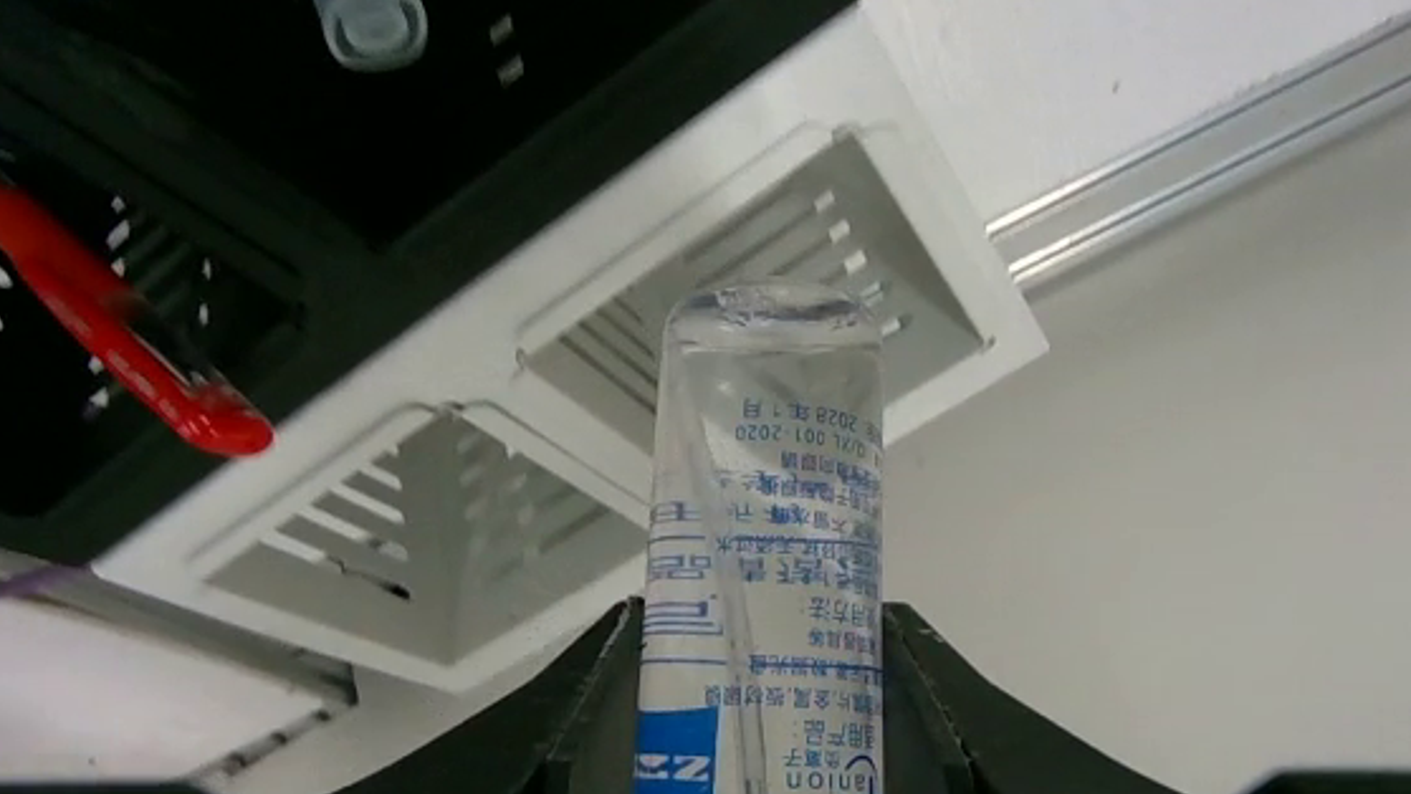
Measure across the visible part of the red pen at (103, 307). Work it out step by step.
Actual span ~ 1.2 cm
Edges: (75, 338), (127, 283)
Span in the image = sqrt((127 - 75)**2 + (338 - 283)**2) = 76 px
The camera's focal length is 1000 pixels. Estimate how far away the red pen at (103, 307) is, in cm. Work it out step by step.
Depth = focal length * actual span / span in the image = 1000 * 1.2 / 76 = 15.8 cm
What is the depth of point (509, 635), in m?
0.270
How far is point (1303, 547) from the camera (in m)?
0.403
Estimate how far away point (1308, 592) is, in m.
0.394
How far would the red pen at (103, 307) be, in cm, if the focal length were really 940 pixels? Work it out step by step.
Depth = focal length * actual span / span in the image = 940 * 1.2 / 76 = 14.8 cm
